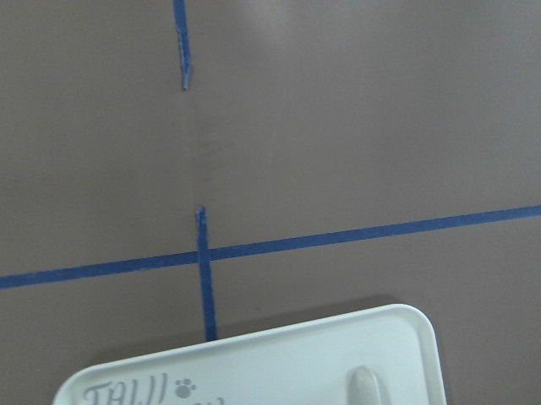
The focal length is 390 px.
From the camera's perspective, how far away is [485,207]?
378 mm

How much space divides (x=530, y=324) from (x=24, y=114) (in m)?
0.494

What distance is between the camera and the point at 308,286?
1.140 feet

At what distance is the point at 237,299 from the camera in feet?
1.108

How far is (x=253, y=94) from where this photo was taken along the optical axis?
0.355m

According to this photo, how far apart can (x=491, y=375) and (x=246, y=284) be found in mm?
244

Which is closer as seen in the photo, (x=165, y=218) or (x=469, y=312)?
(x=165, y=218)

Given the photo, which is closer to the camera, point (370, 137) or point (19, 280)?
point (19, 280)

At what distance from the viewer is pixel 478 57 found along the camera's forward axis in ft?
1.284

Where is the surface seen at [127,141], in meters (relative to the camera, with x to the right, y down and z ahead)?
(-0.123, -0.054, 0.336)

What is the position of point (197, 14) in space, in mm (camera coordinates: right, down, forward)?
(-66, -172, 354)

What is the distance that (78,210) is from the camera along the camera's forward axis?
0.326m

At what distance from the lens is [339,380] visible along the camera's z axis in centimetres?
34.2

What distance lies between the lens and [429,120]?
0.378m

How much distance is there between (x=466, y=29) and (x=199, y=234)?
331mm

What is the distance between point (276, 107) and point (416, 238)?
177 millimetres

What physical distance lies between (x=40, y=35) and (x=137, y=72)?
8.6 cm

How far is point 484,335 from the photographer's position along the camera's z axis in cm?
36.6

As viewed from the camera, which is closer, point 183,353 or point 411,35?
point 183,353

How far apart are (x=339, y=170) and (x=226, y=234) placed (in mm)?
118

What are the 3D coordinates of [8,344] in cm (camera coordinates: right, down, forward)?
(-20.7, 11.1, 30.9)
